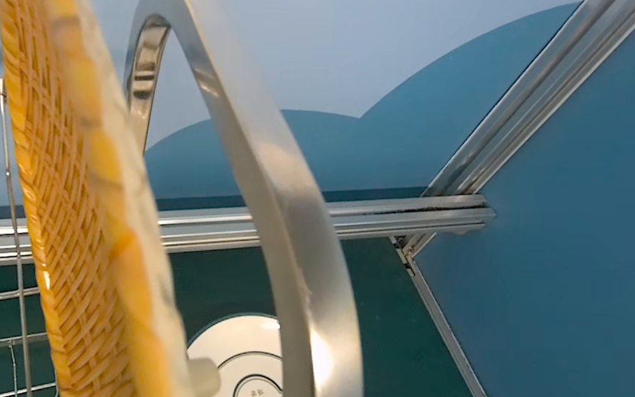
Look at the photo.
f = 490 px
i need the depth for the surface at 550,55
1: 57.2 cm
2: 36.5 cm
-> 1
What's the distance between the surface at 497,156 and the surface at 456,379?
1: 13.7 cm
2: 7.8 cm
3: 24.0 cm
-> 3
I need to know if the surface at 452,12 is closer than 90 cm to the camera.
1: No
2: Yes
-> 2
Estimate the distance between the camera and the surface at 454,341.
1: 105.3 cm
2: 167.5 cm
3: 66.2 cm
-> 3
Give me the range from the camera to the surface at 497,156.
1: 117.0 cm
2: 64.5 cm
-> 2
